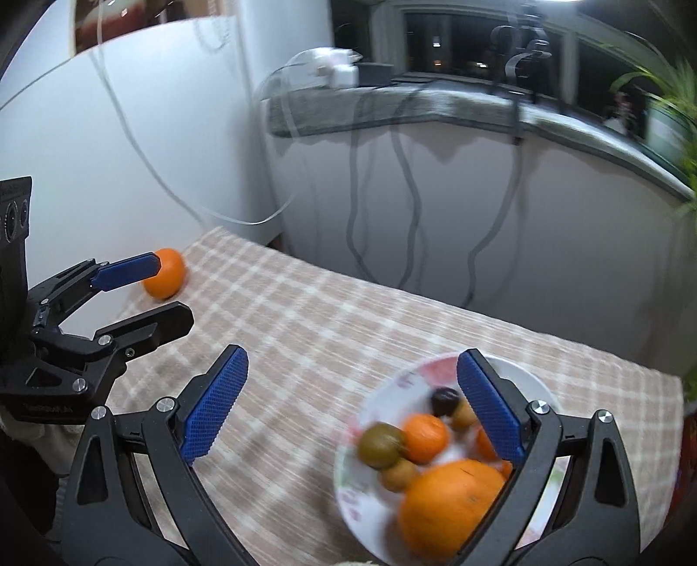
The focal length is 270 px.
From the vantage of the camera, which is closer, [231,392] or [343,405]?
[231,392]

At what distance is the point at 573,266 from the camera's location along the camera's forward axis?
12.68 inches

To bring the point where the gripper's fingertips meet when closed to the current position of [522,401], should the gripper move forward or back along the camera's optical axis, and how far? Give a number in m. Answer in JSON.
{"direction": "back", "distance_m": 0.061}

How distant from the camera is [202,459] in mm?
169

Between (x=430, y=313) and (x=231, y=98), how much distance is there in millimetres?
488

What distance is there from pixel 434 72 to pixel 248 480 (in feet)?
4.198

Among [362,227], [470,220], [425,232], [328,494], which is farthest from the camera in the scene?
[362,227]

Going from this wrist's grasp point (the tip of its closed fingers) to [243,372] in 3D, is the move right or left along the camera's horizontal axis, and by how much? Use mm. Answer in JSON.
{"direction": "left", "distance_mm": 48}

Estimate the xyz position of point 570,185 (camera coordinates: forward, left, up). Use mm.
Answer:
(258, -299, 122)

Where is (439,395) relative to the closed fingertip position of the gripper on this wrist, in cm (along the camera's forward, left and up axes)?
(4.6, -6.4, -5.2)

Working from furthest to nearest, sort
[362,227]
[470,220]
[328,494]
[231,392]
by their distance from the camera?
[362,227]
[470,220]
[328,494]
[231,392]

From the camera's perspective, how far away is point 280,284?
1.054ft

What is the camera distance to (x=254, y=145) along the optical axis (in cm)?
47.3

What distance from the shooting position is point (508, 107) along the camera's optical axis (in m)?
0.244

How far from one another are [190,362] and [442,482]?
267 millimetres

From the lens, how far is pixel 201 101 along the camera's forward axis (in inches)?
13.02

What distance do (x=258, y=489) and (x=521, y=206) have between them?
0.453 meters

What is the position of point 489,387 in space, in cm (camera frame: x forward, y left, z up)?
(8.0, -4.9, -4.0)

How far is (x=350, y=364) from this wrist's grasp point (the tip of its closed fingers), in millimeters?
120

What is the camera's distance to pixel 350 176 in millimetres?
445

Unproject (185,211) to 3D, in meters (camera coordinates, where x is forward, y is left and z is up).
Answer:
(0.391, 0.285, 0.109)

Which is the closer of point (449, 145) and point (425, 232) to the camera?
point (449, 145)

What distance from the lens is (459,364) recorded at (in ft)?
0.351

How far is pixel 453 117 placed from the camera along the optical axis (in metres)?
0.283

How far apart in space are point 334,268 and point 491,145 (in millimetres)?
434

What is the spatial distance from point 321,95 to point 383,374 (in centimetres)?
40.5

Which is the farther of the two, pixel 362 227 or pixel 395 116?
pixel 362 227
